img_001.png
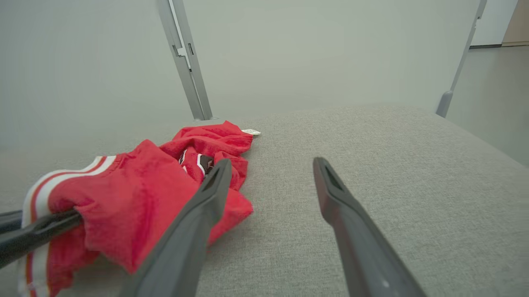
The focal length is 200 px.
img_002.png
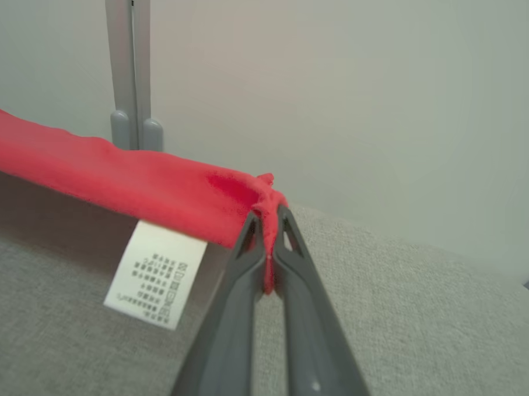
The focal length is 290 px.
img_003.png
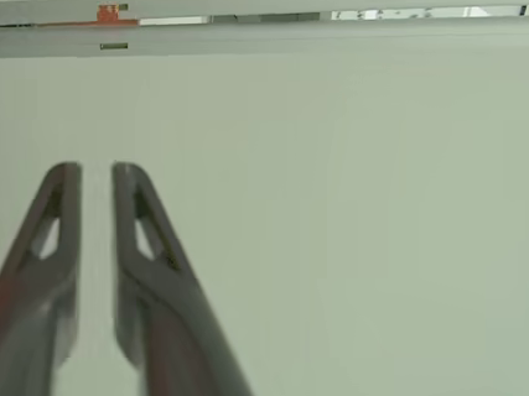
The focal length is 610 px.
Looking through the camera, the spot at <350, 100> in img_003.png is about 0.83 metres away.
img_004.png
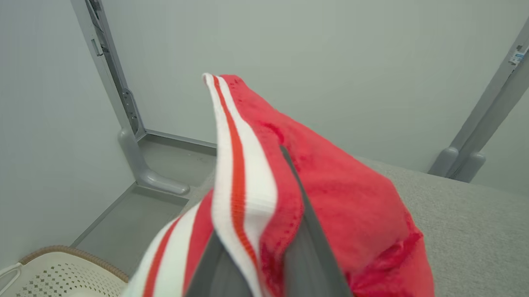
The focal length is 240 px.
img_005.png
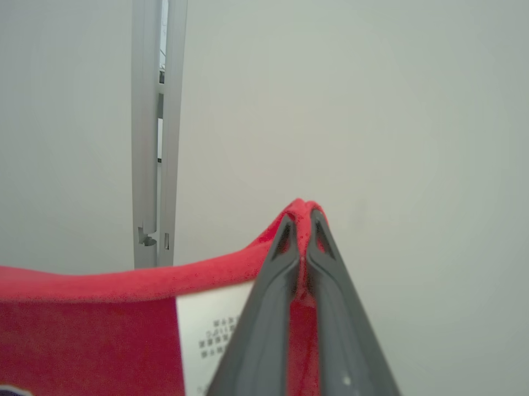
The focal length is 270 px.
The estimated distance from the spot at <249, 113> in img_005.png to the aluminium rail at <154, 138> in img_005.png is 0.17 metres.
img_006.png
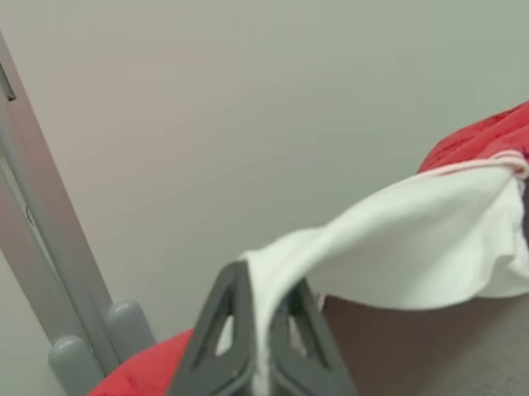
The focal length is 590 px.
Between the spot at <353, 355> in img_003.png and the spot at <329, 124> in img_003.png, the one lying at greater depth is the spot at <353, 355> in img_003.png.
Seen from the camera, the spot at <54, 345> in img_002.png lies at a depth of 0.13 metres.
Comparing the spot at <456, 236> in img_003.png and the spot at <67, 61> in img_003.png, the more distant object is the spot at <456, 236> in img_003.png.
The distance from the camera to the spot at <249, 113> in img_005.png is 0.45 metres.
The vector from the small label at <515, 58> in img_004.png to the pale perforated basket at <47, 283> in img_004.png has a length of 1.05 metres.
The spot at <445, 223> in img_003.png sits 0.98 metres from the camera.
